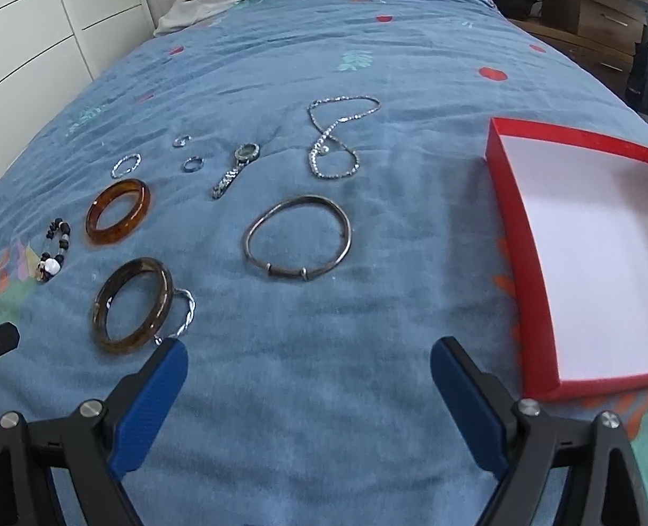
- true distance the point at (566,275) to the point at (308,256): 7 in
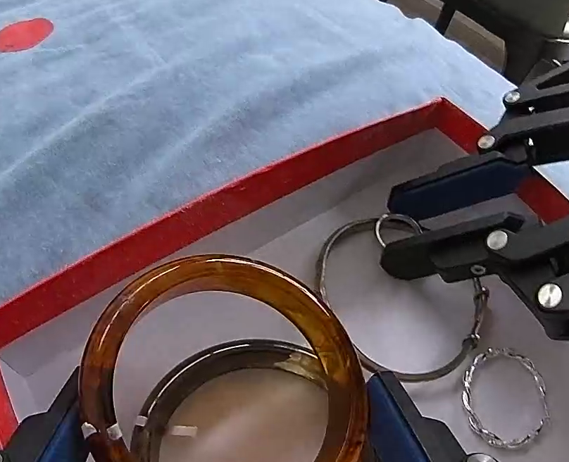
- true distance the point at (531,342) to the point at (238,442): 5 in
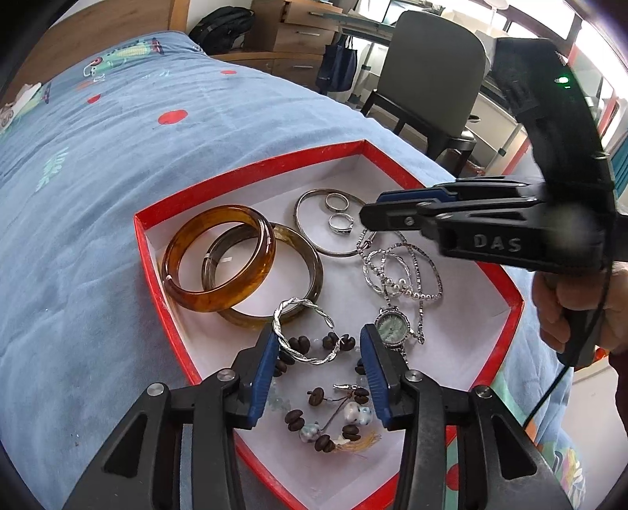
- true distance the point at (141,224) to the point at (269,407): 5 in
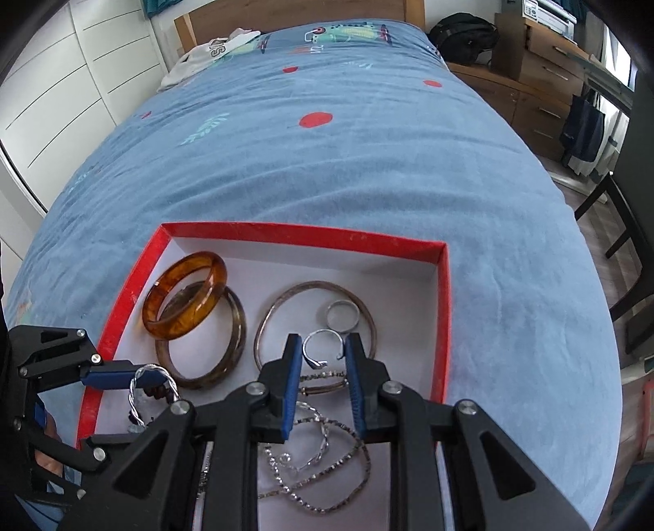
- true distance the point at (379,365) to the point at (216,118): 18 in
